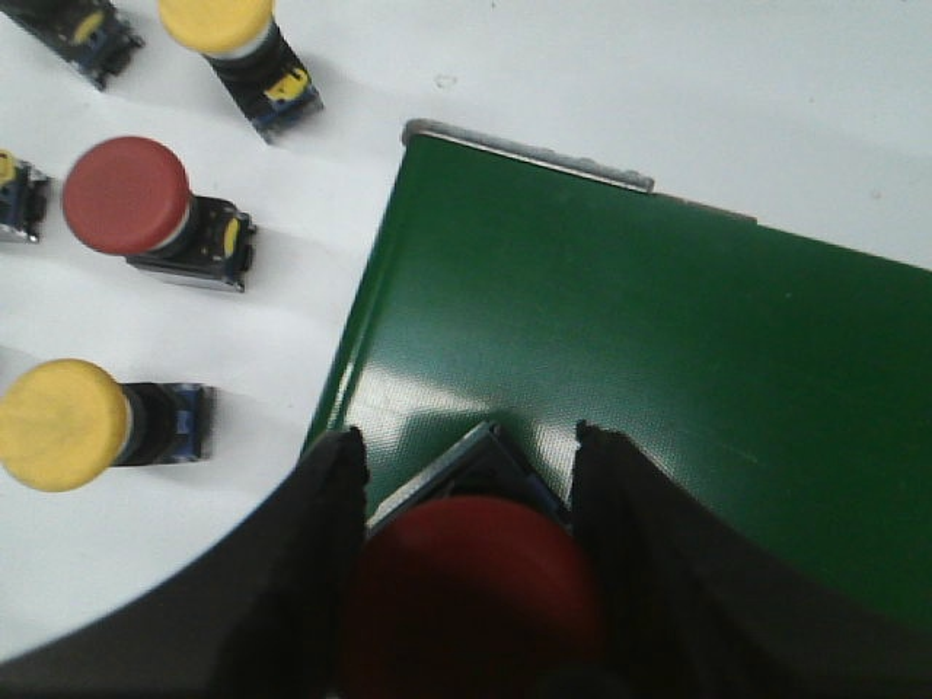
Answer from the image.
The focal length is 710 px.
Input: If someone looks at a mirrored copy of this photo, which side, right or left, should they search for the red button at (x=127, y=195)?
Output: right
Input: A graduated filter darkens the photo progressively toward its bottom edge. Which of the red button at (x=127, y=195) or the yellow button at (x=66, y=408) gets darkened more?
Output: the yellow button
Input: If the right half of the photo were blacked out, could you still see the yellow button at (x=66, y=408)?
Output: yes
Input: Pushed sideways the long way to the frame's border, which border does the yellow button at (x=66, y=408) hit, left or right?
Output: right
